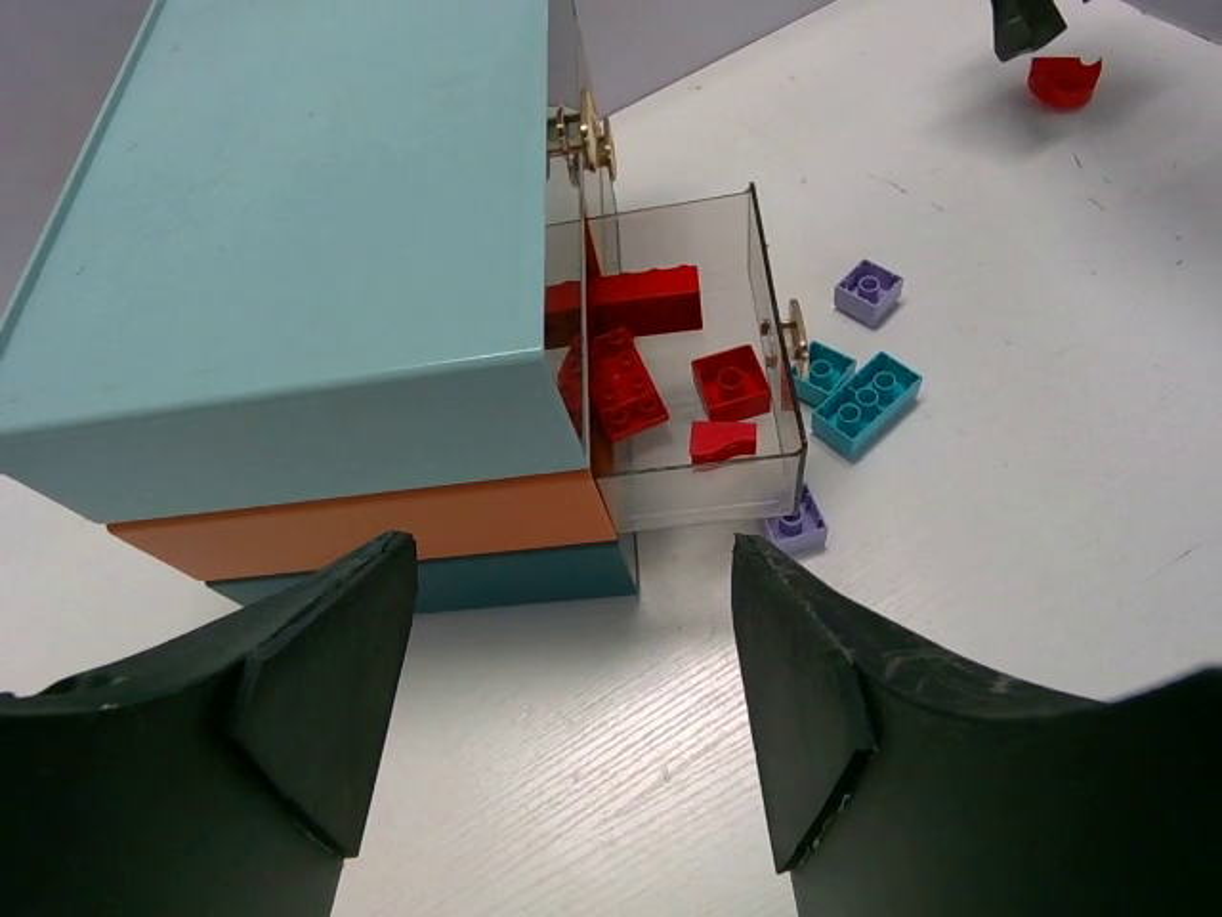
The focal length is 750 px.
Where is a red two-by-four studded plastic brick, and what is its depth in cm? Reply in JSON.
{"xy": [732, 383], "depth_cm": 38.5}
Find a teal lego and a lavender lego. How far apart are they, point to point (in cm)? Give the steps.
Teal lego: pixel (863, 409), depth ≈ 45.8 cm
Lavender lego: pixel (867, 295), depth ≈ 49.6 cm
Offset in the image plane ≈ 8.1 cm
Depth offset = 49.6 - 45.8 = 3.8 cm
Distance = √(offset in the image plane² + depth offset²) = √(8.1² + 3.8²) = 8.9 cm
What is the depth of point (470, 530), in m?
0.351
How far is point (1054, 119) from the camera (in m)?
0.568
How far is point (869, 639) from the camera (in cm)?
9.1
